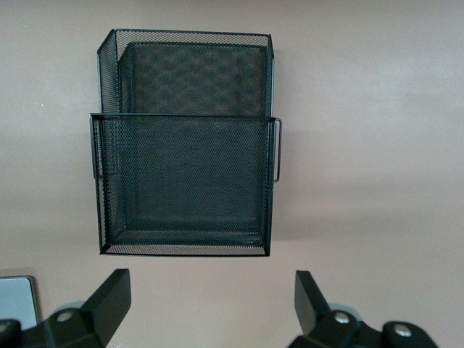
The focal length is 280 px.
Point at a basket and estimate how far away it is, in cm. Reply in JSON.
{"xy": [184, 132], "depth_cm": 51.6}
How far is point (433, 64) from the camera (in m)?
0.511
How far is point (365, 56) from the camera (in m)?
0.507
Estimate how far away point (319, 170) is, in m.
0.538
